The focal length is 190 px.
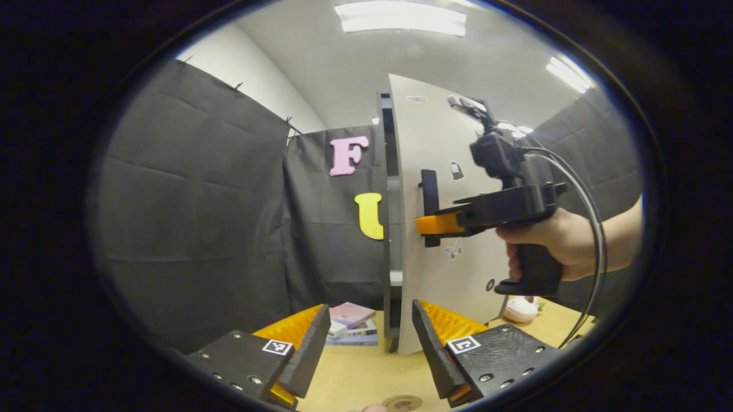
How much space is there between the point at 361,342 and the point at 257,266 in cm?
70.5

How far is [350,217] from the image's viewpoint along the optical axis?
3.568ft

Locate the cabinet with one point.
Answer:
(391, 229)

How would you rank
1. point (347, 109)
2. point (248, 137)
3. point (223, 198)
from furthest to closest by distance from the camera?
point (347, 109), point (248, 137), point (223, 198)

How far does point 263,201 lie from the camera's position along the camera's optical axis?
3.280ft

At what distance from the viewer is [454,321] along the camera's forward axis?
9.1 centimetres

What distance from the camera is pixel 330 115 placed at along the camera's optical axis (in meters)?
2.588

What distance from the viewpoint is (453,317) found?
0.317 feet

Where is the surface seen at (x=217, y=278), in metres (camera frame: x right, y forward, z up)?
(-0.707, 0.603, -0.384)

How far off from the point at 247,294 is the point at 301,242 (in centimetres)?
49.8

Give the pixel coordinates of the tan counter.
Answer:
[366,372]

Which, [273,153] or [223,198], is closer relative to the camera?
[223,198]

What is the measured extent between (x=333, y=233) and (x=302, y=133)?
43.82 inches

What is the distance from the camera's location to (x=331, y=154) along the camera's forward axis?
4.137 ft

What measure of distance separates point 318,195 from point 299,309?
0.863 meters

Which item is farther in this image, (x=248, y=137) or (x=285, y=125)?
(x=285, y=125)

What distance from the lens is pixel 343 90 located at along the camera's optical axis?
2.011 meters

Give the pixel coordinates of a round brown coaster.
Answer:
[402, 402]

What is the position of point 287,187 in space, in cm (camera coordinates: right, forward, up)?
(-53.1, 117.2, 16.5)

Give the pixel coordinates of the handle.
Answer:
[429,192]

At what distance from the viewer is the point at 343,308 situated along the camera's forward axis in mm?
708
